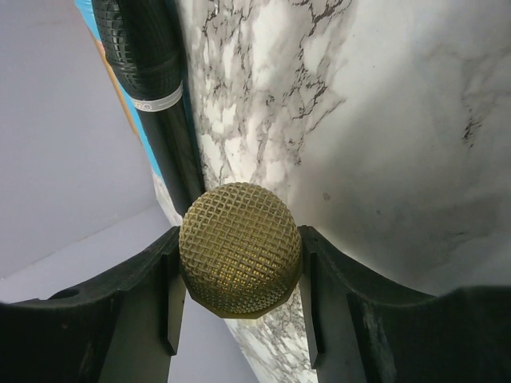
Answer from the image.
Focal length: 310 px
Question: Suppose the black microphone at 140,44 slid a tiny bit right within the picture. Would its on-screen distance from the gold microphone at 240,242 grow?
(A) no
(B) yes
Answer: A

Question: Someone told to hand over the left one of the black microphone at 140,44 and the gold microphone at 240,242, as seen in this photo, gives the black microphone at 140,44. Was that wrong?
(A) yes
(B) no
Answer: B

